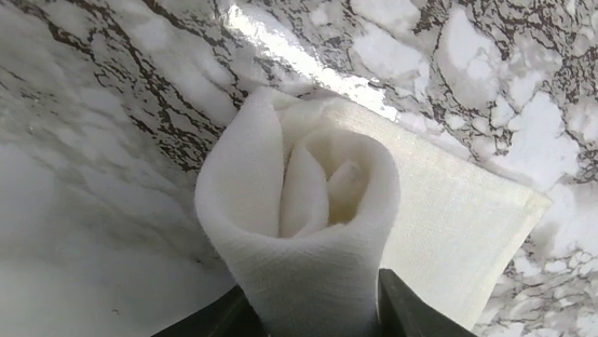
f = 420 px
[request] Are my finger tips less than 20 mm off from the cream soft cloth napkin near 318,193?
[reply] No.
